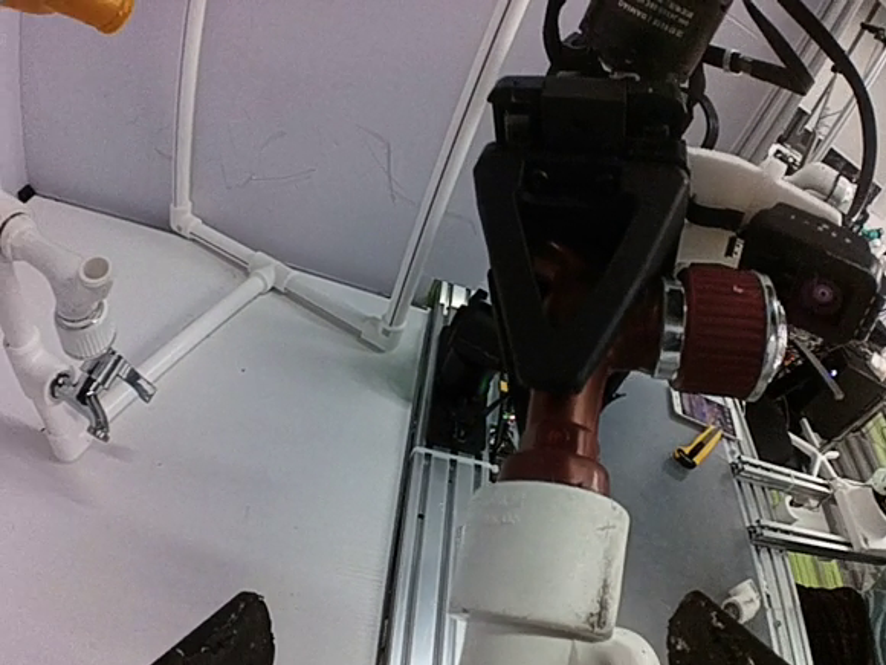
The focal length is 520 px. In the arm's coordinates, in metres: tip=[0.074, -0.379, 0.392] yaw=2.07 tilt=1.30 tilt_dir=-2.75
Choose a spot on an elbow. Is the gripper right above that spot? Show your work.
Elbow: at (550, 589)
Where the gripper would land: (477, 621)
Offset right in the picture ≈ 0.010 m
Offset up in the picture ≈ 0.004 m
Picture right, in the arm's axes = (cos(yaw), sin(yaw)) = (cos(2.07), sin(2.07)) = (-0.479, 0.878)
Picture up, in the arm's axes = (-sin(yaw), cos(yaw)) = (-0.878, -0.479)
Move = offset right · picture right + offset up · picture up = 0.010 · (-0.479, 0.878) + 0.004 · (-0.878, -0.479) = (-0.008, 0.007) m
New position = tip + move = (0.074, -0.379) + (-0.008, 0.007) = (0.066, -0.372) m
Length of the move = √((-0.008)² + 0.007²) = 0.011 m
Lined up (within 0.02 m)? 0.011 < 0.02, so yes
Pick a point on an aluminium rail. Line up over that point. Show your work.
Aluminium rail: at (420, 520)
Where the gripper would land: (477, 621)
Offset right in the picture ≈ 0.077 m (measured parallel to the ground, though from here the point appears left of the landing spot)
Offset up in the picture ≈ 0.238 m
Picture right, in the arm's axes = (cos(yaw), sin(yaw)) = (cos(2.07), sin(2.07)) = (-0.479, 0.878)
Picture up, in the arm's axes = (-sin(yaw), cos(yaw)) = (-0.878, -0.479)
Move = offset right · picture right + offset up · picture up = 0.077 · (-0.479, 0.878) + 0.238 · (-0.878, -0.479) = (-0.246, -0.046) m
New position = tip + move = (0.074, -0.379) + (-0.246, -0.046) = (-0.172, -0.425) m
Length of the move = √((-0.246)² + (-0.046)²) = 0.250 m
Lined up already (within 0.02 m)? 0.250 ≥ 0.02, so no
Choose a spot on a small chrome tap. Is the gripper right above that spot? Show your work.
Small chrome tap: at (100, 382)
Where the gripper would land: (477, 621)
Offset right in the picture ≈ -0.224 m
Offset up in the picture ≈ 0.194 m
Picture right, in the arm's axes = (cos(yaw), sin(yaw)) = (cos(2.07), sin(2.07)) = (-0.479, 0.878)
Picture up, in the arm's axes = (-sin(yaw), cos(yaw)) = (-0.878, -0.479)
Move = offset right · picture right + offset up · picture up = -0.224 · (-0.479, 0.878) + 0.194 · (-0.878, -0.479) = (-0.063, -0.290) m
New position = tip + move = (0.074, -0.379) + (-0.063, -0.290) = (0.011, -0.669) m
Length of the move = √((-0.063)² + (-0.290)²) = 0.297 m
Lined up (within 0.02 m)? 0.297 ≥ 0.02, so no
